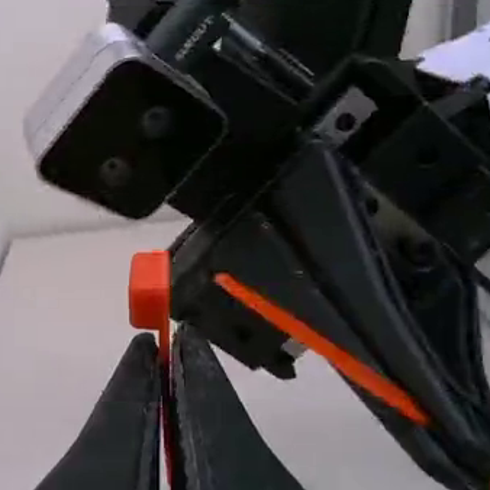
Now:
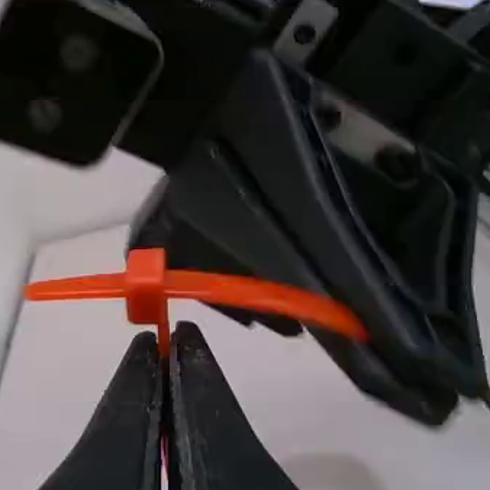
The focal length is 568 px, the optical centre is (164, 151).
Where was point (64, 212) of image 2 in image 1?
[44, 208]
